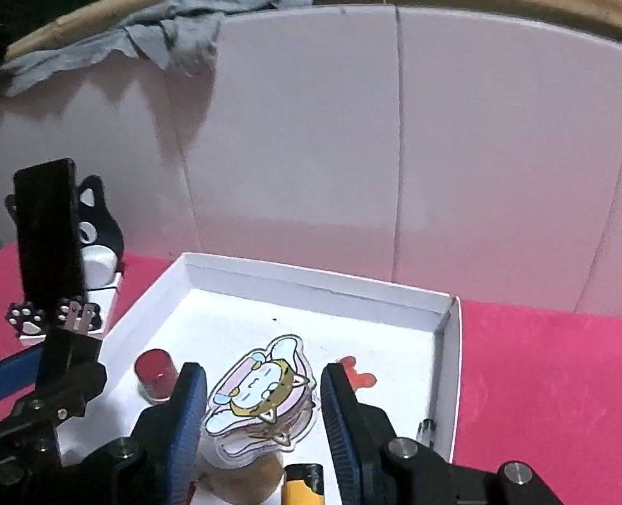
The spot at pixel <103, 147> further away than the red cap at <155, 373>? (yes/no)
yes
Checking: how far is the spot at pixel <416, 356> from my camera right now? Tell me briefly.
The spot at pixel <416, 356> has a depth from the camera of 12 inches.
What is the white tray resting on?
The white tray is on a pinkish-red surface.
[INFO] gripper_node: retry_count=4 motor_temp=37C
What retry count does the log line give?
4 retries
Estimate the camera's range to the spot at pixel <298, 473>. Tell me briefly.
Relative to the camera, the spot at pixel <298, 473> sits at a depth of 8 inches.
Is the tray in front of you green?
No, the tray is white.
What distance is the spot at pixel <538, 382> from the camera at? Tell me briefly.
From the viewpoint of this photo, the spot at pixel <538, 382> is 10 inches away.
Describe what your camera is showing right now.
Two dark gripper fingers reach toward a white tray of small items, including a cartoon-decorated piece and a red cylindrical object, on a pinkish-red surface with a pale panelled wall behind and a black-and-white cat figure holding a dark, phone-like slab at the left.
